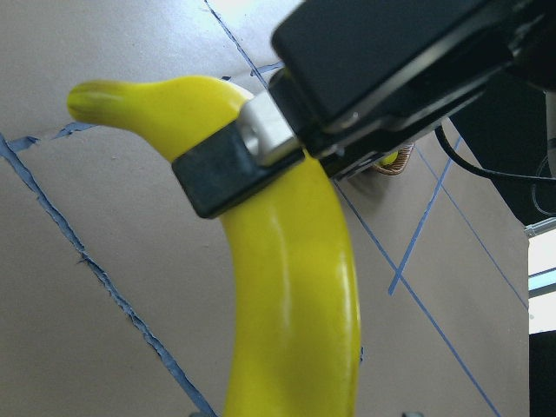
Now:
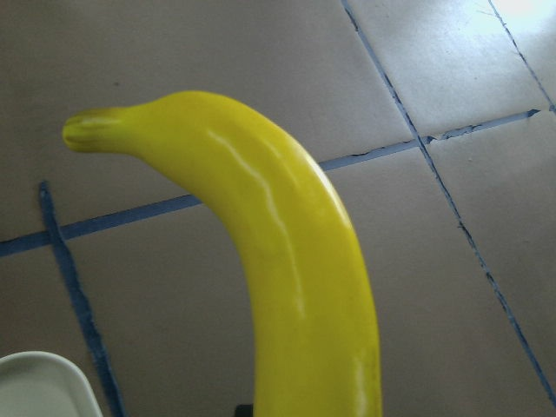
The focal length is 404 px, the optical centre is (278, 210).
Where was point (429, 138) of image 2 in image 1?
[29, 140]
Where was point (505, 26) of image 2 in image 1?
out of view
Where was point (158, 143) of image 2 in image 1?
moved
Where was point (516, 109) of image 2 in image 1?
hidden
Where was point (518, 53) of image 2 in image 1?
[204, 11]
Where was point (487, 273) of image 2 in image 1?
[133, 314]
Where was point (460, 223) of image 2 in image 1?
[84, 255]
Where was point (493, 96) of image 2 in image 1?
[158, 67]
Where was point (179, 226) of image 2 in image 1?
out of view
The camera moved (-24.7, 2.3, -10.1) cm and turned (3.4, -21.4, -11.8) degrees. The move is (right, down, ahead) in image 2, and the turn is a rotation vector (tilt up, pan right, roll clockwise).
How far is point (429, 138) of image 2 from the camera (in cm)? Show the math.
Match in image 1: (29, 140)
Lens distortion: small
With the camera's turn undone = (29, 140) rotated by (-3.4, 21.4, 11.8) degrees = (219, 144)
Shift in x = 219 − 429 = -210 px
Pixels from centre = 219 − 278 = -59 px
Depth = (focal length × move right − pixels from centre × move ahead) ÷ shift = (404 × (-24.7) − (-59) × (-10.1)) ÷ (-210) = (-9978.8 − 595.9) ÷ (-210) = -10574.7 ÷ (-210) = 50.4 cm
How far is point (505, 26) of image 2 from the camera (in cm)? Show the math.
Match in image 1: out of view, so can't triangulate
Depth ≈ 73.2 cm
